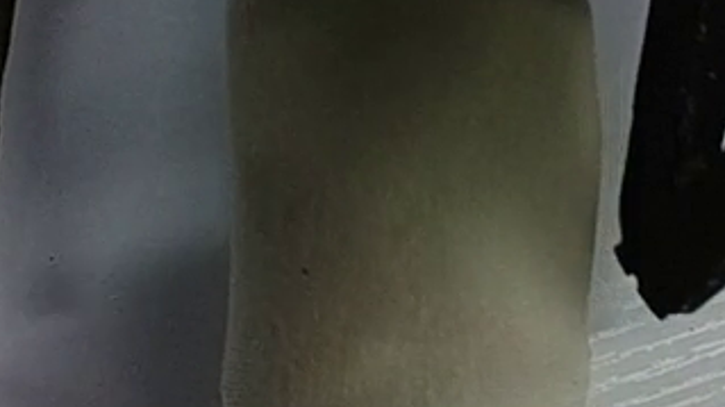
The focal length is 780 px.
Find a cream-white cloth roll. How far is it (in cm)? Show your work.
Location: (417, 123)
Endpoints: (232, 283), (586, 290)
Apparent size = √((586 - 232)² + (290 - 283)²) = 354 px
True size ≈ 3.6 cm
Distance from the camera = focal length × true size / apparent size = 780 × 3.6 / 354 = 7.9 cm
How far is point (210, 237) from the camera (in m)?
0.108
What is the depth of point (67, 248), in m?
0.107
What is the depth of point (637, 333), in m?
0.107
